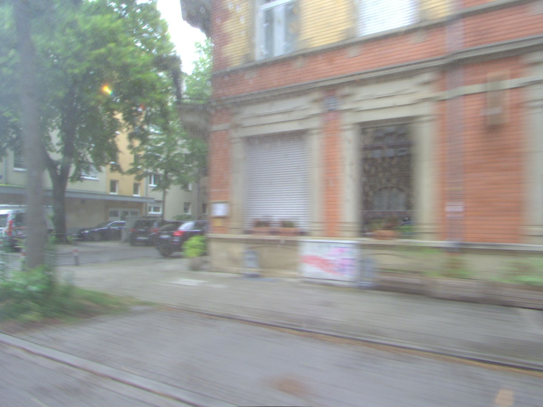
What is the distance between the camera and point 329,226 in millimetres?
7401

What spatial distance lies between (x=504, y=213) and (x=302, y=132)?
14.3 ft

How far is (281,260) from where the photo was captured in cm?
787

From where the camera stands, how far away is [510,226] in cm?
581

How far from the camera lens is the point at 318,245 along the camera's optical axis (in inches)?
276

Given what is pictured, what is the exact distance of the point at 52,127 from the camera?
21.5m

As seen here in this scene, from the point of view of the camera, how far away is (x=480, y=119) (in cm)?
607

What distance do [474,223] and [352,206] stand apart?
2.25m

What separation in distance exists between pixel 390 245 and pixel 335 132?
2612 mm

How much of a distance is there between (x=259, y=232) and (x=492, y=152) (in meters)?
4.98

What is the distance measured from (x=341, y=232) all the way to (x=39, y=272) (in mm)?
5585

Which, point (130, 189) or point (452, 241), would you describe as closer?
point (452, 241)

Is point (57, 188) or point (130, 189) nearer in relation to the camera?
point (57, 188)

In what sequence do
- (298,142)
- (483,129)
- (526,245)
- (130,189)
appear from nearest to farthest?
(526,245) → (483,129) → (298,142) → (130,189)

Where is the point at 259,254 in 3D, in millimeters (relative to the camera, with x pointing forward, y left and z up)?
(8134, 298, -1212)

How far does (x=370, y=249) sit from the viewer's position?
273 inches

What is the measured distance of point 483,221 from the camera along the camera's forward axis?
598 centimetres

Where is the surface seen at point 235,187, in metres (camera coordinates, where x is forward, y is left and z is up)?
(8.50, 0.93, 0.38)

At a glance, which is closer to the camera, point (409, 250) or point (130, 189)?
point (409, 250)

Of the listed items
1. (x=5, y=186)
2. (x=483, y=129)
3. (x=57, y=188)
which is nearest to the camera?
(x=483, y=129)

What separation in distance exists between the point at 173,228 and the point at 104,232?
46.9 ft

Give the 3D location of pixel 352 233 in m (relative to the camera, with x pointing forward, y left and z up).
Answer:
(7.06, -1.72, -0.60)

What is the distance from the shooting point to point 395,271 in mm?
6467
